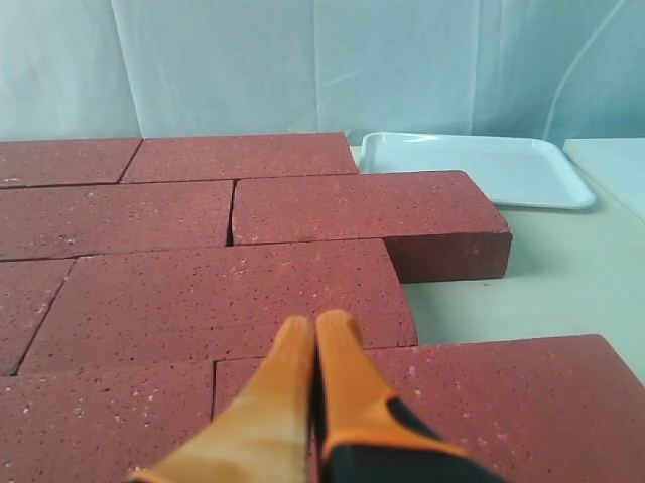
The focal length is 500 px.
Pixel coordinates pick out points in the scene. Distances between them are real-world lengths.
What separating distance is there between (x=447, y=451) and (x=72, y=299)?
328 mm

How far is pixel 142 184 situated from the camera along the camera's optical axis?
48.0cm

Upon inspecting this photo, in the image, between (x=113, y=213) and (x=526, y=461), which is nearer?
(x=526, y=461)

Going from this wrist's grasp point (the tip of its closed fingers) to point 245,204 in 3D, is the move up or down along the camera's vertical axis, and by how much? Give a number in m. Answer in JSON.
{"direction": "up", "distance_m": 0.047}

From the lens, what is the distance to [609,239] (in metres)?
0.495

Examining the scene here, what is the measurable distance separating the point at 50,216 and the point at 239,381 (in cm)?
25.6

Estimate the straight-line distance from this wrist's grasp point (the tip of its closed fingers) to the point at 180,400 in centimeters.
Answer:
17.3

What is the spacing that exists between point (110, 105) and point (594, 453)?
0.642m

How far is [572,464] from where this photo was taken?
0.235 m

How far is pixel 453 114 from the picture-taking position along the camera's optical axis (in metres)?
0.709

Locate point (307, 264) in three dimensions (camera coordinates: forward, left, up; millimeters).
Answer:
(374, 10, -33)

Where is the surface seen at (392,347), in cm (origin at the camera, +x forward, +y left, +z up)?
(30.2, -4.3, -7.7)

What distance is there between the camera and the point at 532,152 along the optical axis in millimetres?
677

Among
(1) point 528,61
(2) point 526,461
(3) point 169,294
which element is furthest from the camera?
(1) point 528,61

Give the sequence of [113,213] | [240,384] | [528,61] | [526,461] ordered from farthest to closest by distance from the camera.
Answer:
[528,61]
[113,213]
[240,384]
[526,461]

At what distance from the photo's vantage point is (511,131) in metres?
0.729

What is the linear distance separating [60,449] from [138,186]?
0.279m

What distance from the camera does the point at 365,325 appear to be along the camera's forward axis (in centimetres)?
31.8

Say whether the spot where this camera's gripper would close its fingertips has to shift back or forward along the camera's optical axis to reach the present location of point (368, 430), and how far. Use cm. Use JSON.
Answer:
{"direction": "back", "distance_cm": 4.9}

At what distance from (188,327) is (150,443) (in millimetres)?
83

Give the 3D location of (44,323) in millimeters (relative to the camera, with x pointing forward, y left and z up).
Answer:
(318, 175, -65)

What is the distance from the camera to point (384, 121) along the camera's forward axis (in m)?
0.709

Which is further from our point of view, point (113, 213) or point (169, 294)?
point (113, 213)

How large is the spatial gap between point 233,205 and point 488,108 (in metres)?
0.434

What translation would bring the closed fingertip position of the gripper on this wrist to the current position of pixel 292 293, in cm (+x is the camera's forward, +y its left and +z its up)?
(22.5, 1.9, -1.8)

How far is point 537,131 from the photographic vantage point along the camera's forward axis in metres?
0.732

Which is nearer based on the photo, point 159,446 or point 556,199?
point 159,446
